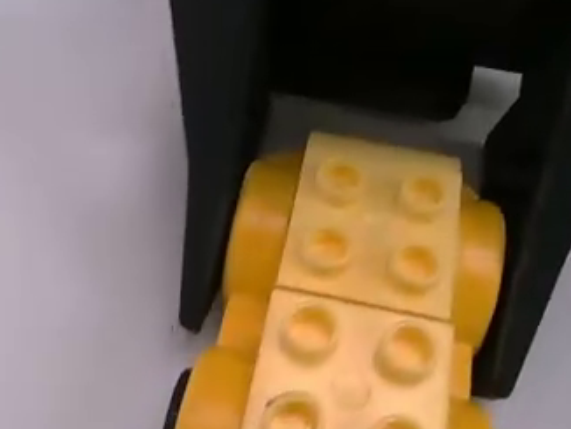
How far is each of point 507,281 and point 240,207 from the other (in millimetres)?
55

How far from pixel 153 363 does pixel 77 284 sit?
0.029 m

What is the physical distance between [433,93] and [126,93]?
0.289 ft

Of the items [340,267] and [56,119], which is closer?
[340,267]

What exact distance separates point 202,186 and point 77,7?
0.118 meters

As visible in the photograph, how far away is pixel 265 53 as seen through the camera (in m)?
0.154

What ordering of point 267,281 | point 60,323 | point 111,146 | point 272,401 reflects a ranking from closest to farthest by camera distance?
point 272,401 → point 267,281 → point 60,323 → point 111,146

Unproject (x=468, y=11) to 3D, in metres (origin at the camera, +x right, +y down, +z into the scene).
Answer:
(0.036, -0.041, 0.146)

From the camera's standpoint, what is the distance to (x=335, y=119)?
204mm

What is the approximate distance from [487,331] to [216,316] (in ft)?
0.201

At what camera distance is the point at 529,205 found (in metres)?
0.138

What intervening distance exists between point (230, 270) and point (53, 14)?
131mm

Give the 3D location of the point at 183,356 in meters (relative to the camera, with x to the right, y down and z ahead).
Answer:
(-0.024, 0.033, 0.158)

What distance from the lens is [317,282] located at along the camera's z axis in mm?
127

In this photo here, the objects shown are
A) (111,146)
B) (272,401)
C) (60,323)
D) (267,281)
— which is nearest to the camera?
(272,401)

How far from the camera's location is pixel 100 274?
0.169m

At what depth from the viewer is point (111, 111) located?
0.201m

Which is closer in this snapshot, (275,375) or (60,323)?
(275,375)

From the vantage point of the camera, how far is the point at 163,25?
8.82 inches

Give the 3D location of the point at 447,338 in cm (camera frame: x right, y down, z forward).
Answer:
(2.8, 2.2, 12.3)

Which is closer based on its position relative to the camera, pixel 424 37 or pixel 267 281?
pixel 267 281

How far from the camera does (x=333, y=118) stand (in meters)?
0.204

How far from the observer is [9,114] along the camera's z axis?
0.197m
